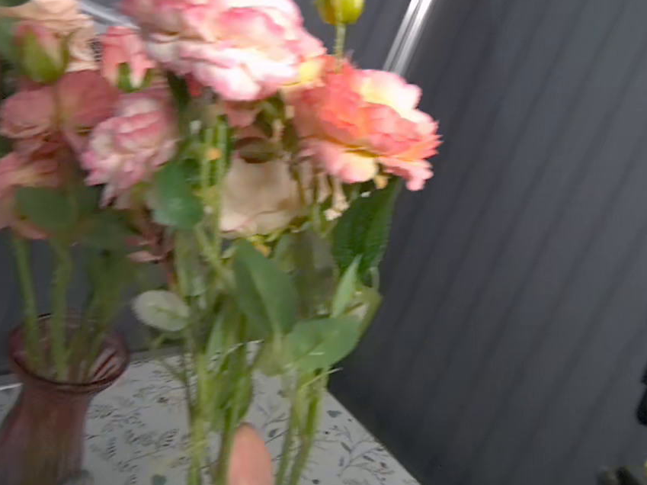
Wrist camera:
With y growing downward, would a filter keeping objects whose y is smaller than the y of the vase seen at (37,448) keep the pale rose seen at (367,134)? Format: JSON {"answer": "yes"}
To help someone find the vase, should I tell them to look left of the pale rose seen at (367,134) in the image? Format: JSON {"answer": "yes"}
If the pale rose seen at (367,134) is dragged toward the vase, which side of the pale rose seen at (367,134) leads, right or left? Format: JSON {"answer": "left"}
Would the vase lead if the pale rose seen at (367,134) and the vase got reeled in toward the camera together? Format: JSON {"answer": "no"}
